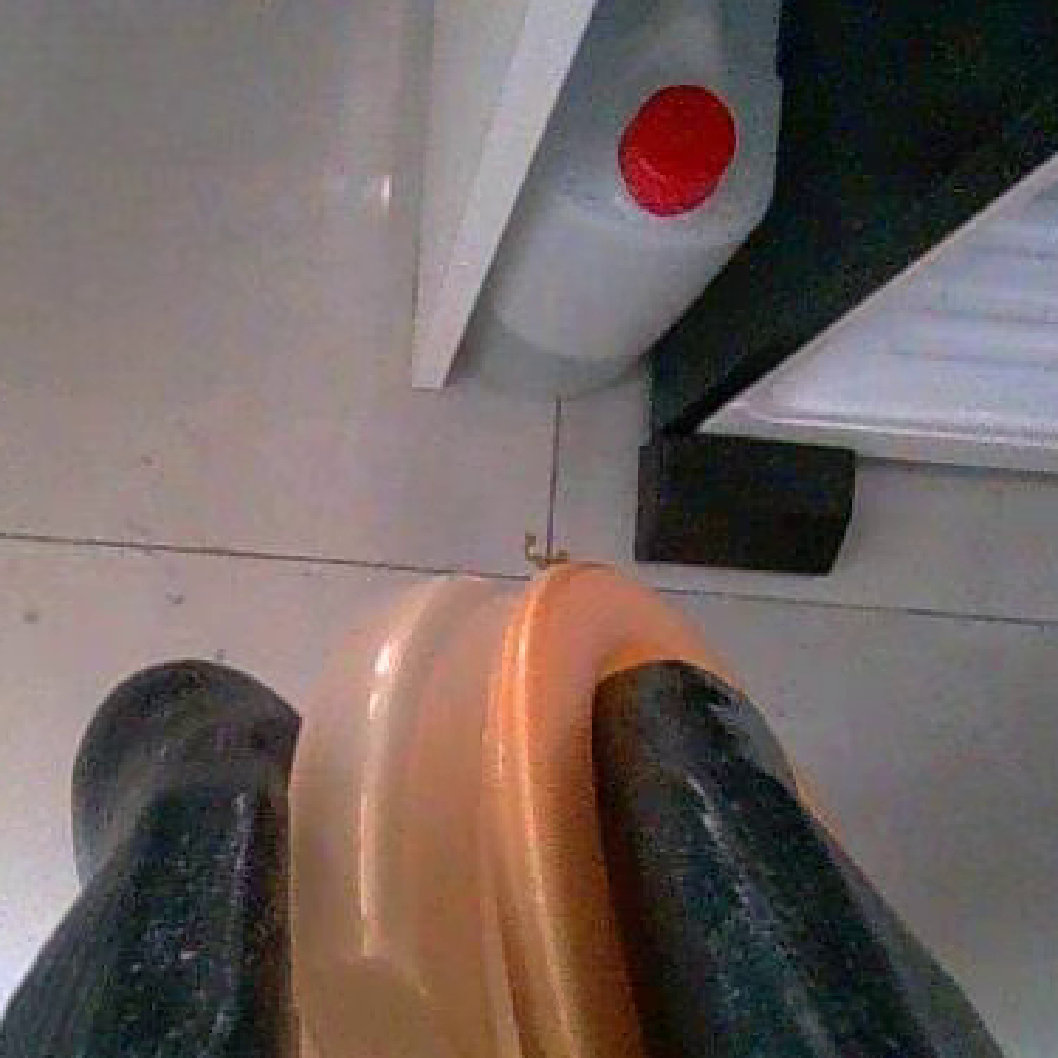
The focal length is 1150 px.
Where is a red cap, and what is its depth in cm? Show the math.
Position in the image: (678, 142)
Edges: (634, 121), (720, 179)
Size in pixels = √((720 - 634)² + (179 - 121)²) = 104 px
Actual size ≈ 4.2 cm
Depth = focal length × actual size / size in pixels = 1150 × 4.2 / 104 = 46.4 cm
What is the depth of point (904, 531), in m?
0.663
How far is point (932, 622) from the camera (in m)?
0.665
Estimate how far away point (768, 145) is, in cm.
48.1
